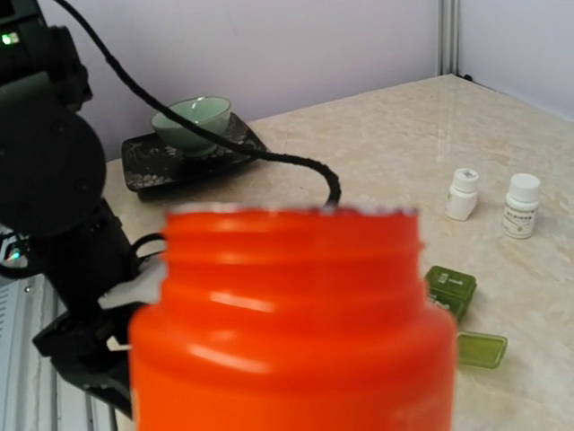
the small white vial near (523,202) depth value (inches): 16.1
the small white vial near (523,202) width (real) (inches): 1.2
